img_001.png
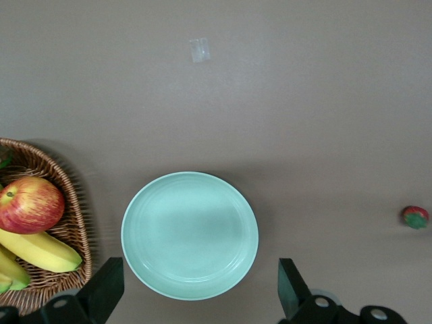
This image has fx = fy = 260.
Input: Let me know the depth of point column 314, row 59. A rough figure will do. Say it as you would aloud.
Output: thirty-six centimetres
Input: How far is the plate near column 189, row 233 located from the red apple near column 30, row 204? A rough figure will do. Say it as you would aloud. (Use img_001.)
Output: twenty-one centimetres
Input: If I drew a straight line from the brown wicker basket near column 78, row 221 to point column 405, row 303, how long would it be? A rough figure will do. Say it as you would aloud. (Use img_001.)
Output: fifty-two centimetres
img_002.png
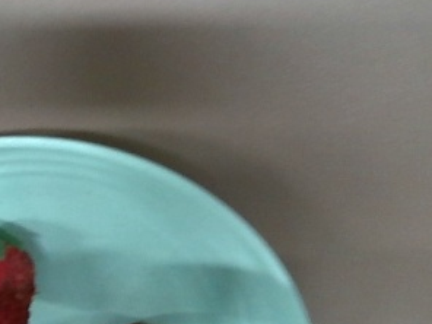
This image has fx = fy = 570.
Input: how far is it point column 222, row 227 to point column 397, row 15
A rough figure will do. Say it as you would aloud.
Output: nine centimetres
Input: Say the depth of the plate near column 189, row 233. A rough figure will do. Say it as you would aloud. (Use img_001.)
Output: forty centimetres
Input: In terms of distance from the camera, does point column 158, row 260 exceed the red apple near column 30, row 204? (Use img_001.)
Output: yes
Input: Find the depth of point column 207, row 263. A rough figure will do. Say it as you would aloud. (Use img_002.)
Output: twenty-one centimetres
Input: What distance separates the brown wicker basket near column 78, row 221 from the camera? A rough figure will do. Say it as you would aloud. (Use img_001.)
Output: thirty-six centimetres
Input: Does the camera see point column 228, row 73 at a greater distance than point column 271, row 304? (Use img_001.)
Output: no
